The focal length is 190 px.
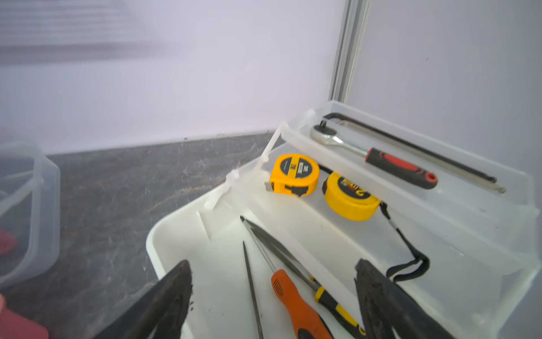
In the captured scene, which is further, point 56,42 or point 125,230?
point 56,42

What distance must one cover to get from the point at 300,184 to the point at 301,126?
8.1 centimetres

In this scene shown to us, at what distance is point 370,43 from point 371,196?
1.159ft

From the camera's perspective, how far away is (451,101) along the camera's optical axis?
11.52 inches

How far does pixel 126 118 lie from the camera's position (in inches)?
16.47

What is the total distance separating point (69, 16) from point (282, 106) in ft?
1.32

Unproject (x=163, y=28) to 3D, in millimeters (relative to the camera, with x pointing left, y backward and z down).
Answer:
(195, -342, -230)

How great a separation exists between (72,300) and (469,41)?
591mm

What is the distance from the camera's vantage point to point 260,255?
255 millimetres

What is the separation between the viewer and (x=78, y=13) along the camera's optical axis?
0.32 meters

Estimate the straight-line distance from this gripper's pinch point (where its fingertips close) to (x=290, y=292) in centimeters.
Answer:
13.7

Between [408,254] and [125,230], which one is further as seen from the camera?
[125,230]

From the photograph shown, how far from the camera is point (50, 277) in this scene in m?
0.23

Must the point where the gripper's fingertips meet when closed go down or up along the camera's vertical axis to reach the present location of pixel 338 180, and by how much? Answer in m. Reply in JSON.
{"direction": "up", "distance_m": 0.035}

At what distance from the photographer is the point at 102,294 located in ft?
0.72

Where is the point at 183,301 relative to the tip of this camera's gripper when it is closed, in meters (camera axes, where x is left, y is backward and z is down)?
(0.042, 0.007, 0.008)

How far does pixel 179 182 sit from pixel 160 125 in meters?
0.16

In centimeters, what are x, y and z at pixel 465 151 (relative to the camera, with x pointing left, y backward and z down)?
(-20.4, -19.9, -1.3)

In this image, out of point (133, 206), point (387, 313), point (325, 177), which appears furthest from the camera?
point (133, 206)

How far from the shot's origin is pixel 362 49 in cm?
41.7

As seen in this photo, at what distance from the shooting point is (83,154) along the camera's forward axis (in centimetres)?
41.7

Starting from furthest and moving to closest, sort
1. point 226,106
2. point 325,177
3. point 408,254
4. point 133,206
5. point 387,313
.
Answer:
1. point 226,106
2. point 133,206
3. point 325,177
4. point 408,254
5. point 387,313

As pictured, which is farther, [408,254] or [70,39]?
[70,39]

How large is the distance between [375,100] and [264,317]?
1.456 ft

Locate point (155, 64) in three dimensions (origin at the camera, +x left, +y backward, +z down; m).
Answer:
(0.228, -0.371, -0.184)

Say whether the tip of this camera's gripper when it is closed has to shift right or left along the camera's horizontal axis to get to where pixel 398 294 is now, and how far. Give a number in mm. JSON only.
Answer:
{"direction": "right", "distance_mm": 47}

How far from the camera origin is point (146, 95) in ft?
1.31
